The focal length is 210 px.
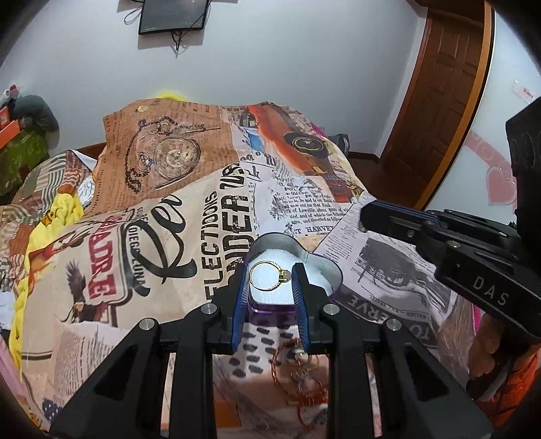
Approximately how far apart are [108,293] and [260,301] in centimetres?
17.6

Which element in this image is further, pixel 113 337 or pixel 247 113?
pixel 247 113

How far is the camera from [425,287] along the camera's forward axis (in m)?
0.205

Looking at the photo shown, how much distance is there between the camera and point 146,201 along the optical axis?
39.5 cm

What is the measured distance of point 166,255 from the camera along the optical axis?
23.9cm

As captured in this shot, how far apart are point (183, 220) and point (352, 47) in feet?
5.852

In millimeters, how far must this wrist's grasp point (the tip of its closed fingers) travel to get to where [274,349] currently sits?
83

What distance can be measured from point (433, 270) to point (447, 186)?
3.380 feet

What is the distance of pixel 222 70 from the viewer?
1071 millimetres

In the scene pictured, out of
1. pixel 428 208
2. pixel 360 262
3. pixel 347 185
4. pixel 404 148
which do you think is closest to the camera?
pixel 360 262

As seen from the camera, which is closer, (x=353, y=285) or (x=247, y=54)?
(x=353, y=285)

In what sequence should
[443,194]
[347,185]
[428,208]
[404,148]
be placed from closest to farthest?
[347,185], [443,194], [428,208], [404,148]

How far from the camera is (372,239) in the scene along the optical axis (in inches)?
11.55

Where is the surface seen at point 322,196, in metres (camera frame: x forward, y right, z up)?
(0.355, 0.089, 0.038)

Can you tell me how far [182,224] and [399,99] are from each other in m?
2.309

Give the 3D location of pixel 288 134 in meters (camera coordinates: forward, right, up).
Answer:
(0.691, 0.061, 0.294)

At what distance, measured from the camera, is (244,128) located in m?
0.681

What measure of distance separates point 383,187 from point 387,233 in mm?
1929

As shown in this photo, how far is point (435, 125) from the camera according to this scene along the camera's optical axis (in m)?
1.288

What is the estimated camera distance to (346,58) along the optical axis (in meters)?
1.212

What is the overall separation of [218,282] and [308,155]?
54.3 centimetres

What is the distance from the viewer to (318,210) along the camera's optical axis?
33.0 centimetres

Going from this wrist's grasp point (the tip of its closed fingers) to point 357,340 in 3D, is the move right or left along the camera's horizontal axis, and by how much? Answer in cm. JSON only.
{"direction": "right", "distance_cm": 3.1}

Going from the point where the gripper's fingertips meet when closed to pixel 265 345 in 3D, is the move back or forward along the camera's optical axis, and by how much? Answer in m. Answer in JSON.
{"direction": "forward", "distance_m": 0.025}

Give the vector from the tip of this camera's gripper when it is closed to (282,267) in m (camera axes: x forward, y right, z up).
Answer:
(0.084, 0.012, -0.018)

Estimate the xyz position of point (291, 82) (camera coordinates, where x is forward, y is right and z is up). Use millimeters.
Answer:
(1289, 151, 987)

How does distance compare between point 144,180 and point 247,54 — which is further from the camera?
point 247,54
